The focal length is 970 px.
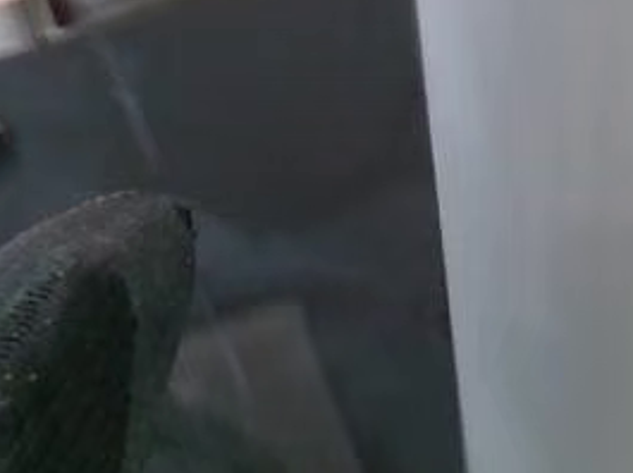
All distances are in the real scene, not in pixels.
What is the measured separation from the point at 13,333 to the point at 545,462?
4.1 centimetres

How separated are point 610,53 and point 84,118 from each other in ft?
1.015

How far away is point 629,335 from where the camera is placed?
65mm

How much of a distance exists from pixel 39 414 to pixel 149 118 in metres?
0.278

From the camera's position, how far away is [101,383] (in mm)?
76

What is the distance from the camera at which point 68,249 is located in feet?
0.272

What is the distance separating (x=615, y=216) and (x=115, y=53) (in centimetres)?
33.3

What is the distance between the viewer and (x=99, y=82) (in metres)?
0.360

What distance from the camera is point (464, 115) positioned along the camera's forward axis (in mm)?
64

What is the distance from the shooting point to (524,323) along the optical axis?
0.229ft

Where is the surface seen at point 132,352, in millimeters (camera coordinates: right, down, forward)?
(-15, 9, 81)

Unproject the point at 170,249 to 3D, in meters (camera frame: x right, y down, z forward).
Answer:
(-0.013, 0.001, 0.092)

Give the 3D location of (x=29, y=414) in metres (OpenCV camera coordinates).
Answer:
(-0.019, 0.012, 0.069)

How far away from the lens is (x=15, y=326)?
0.074 m

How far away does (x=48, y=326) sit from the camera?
7.5 centimetres

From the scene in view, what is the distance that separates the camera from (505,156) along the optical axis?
6.3cm

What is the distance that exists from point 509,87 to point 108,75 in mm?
319
